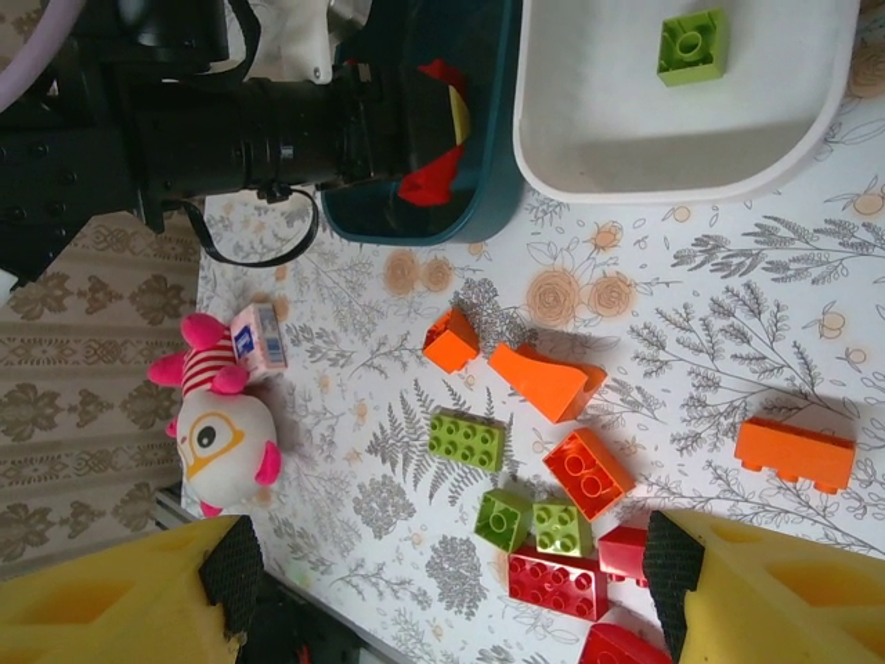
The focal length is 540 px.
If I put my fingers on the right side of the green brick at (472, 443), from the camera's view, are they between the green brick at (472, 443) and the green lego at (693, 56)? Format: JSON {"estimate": "yes"}
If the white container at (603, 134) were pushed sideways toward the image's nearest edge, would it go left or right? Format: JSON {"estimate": "right"}
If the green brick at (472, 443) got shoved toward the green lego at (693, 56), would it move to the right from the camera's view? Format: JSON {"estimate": "yes"}
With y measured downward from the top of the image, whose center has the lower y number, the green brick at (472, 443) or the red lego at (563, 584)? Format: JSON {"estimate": "the green brick"}
